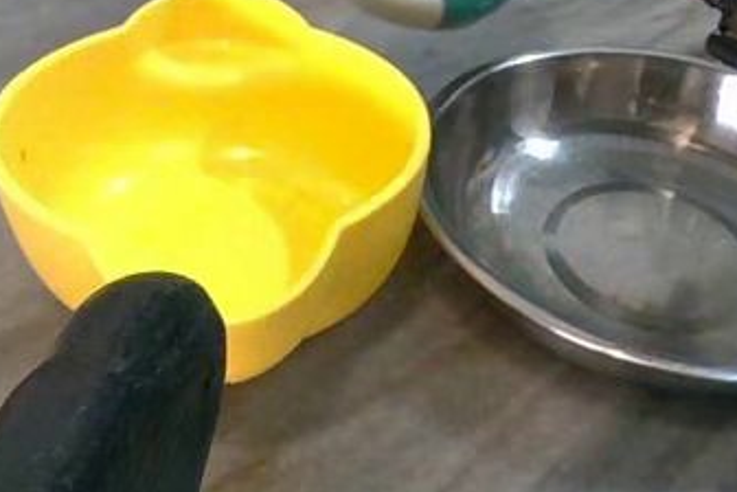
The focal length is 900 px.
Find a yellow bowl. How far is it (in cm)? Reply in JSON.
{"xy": [218, 141], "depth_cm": 27.4}
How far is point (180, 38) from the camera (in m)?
0.27
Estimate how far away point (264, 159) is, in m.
0.28
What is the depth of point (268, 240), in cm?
26.1
